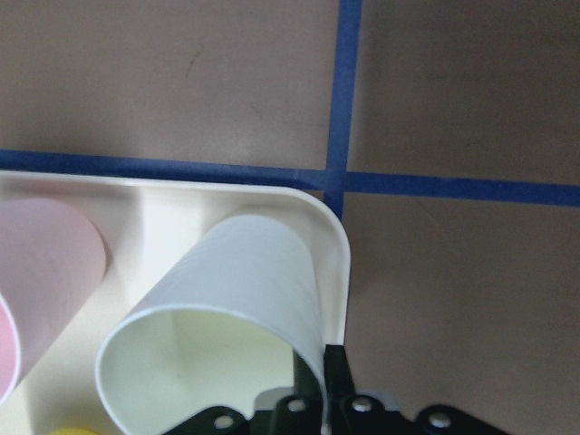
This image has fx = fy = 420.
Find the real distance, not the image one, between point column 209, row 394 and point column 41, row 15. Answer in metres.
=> 0.186 metres or so.
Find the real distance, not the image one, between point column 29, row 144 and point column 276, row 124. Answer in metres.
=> 0.124 metres or so.
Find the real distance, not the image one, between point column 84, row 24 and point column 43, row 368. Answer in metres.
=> 0.188 metres or so.
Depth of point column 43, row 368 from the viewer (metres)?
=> Close to 0.240 metres.
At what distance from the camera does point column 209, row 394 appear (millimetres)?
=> Approximately 179 millimetres.
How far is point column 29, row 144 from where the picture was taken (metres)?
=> It's 0.208 metres away.
